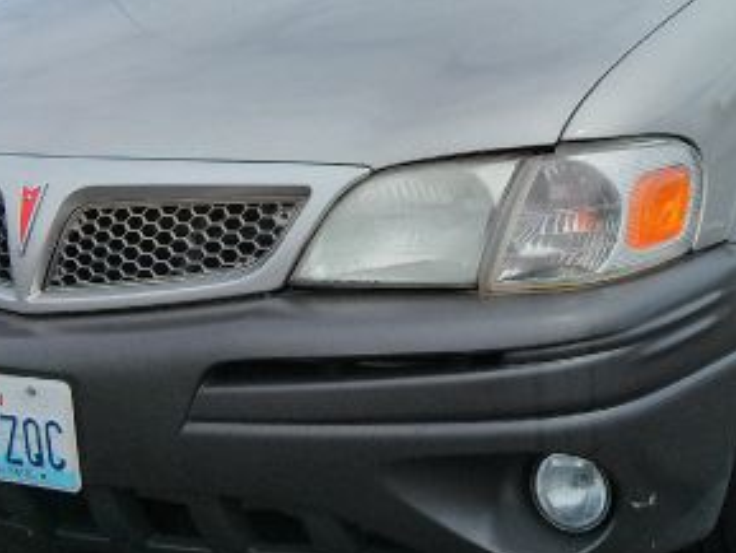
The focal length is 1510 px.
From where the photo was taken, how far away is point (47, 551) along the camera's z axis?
10.1 feet

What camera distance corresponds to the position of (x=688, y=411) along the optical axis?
2180mm

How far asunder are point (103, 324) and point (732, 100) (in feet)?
3.32

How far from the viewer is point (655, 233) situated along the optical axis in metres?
2.17

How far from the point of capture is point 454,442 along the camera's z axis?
2052 mm

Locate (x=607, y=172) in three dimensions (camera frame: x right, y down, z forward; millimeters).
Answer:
(342, -148, 2134)

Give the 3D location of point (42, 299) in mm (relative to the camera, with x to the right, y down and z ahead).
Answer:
(-463, 30, 2235)

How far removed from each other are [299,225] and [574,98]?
43 centimetres

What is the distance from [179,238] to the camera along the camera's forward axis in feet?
7.19

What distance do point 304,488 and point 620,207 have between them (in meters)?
0.59

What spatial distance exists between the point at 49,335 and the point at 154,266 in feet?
0.57

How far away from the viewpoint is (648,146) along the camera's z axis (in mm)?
2173

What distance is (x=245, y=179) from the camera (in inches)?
84.7

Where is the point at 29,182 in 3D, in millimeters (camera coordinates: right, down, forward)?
(-495, -141, 2282)

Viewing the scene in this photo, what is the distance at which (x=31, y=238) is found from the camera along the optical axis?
2252mm

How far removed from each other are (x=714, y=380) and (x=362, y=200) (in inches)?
23.2

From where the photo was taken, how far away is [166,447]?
2138mm

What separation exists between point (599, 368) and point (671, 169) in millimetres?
339
